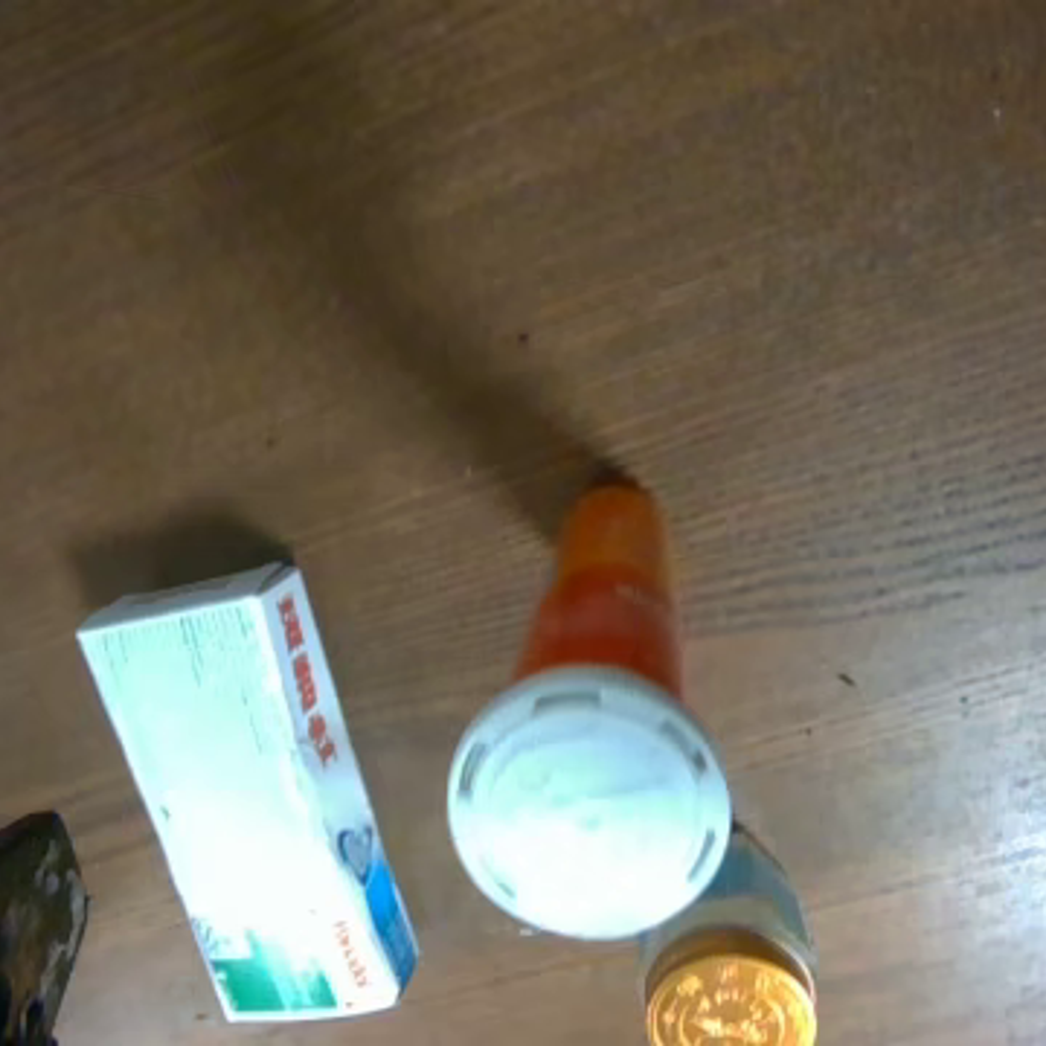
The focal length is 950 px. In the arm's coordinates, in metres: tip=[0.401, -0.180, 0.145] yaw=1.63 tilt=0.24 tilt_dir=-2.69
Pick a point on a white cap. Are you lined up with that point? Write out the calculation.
White cap: at (588, 785)
Where the gripper would land: (545, 782)
Gap right in the image ~ 0.005 m
Gap up in the image ~ 0.000 m
Image right, in the arm's axes = (cos(yaw), sin(yaw)) = (cos(1.63), sin(1.63)) = (-0.059, 0.998)
Image up, in the arm's axes = (-sin(yaw), cos(yaw)) = (-0.998, -0.059)
Move = gap right * image right + gap up * image up = 0.005 * (-0.059, 0.998) + 0.000 * (-0.998, -0.059) = (0.000, 0.005) m
Goal = tip + move = (0.401, -0.180) + (0.000, 0.005) = (0.401, -0.175) m
Length of the move = sqrt(0.000**2 + 0.005**2) = 0.005 m
Lined up (within 0.02 m)? 0.005 < 0.02, so yes
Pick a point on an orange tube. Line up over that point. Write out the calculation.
Orange tube: at (608, 608)
Where the gripper would land: (545, 782)
Gap right in the image ~ 0.007 m
Gap up in the image ~ 0.011 m
Image right, in the arm's axes = (cos(yaw), sin(yaw)) = (cos(1.63), sin(1.63)) = (-0.059, 0.998)
Image up, in the arm's axes = (-sin(yaw), cos(yaw)) = (-0.998, -0.059)
Move = gap right * image right + gap up * image up = 0.007 * (-0.059, 0.998) + 0.011 * (-0.998, -0.059) = (-0.011, 0.006) m
Goal = tip + move = (0.401, -0.180) + (-0.011, 0.006) = (0.390, -0.174) m
Length of the move = sqrt((-0.011)**2 + 0.006**2) = 0.013 m
Lined up before moving (within 0.02 m)? 0.013 < 0.02, so yes
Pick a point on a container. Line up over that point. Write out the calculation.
Container: at (730, 957)
Where the gripper would land: (545, 782)
Gap right in the image ~ 0.035 m
Gap up in the image ~ -0.087 m
Image right, in the arm's axes = (cos(yaw), sin(yaw)) = (cos(1.63), sin(1.63)) = (-0.059, 0.998)
Image up, in the arm's axes = (-sin(yaw), cos(yaw)) = (-0.998, -0.059)
Move = gap right * image right + gap up * image up = 0.035 * (-0.059, 0.998) + (-0.087) * (-0.998, -0.059) = (0.085, 0.040) m
Goal = tip + move = (0.401, -0.180) + (0.085, 0.040) = (0.486, -0.140) m
Length of the move = sqrt(0.085**2 + 0.040**2) = 0.094 m
Lined up before moving (within 0.02 m)? 0.094 >= 0.02, so no
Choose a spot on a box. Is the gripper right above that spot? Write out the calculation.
Box: at (207, 663)
Where the gripper would land: (545, 782)
Gap right in the image ~ -0.093 m
Gap up in the image ~ -0.030 m, ignoring height (the point only appears above the landing spot because of the viewpoint)
Image right, in the arm's axes = (cos(yaw), sin(yaw)) = (cos(1.63), sin(1.63)) = (-0.059, 0.998)
Image up, in the arm's axes = (-sin(yaw), cos(yaw)) = (-0.998, -0.059)
Move = gap right * image right + gap up * image up = -0.093 * (-0.059, 0.998) + (-0.030) * (-0.998, -0.059) = (0.035, -0.091) m
Goal = tip + move = (0.401, -0.180) + (0.035, -0.091) = (0.436, -0.271) m
Length of the move = sqrt(0.035**2 + (-0.091)**2) = 0.097 m
Lined up (within 0.02 m)? 0.097 >= 0.02, so no
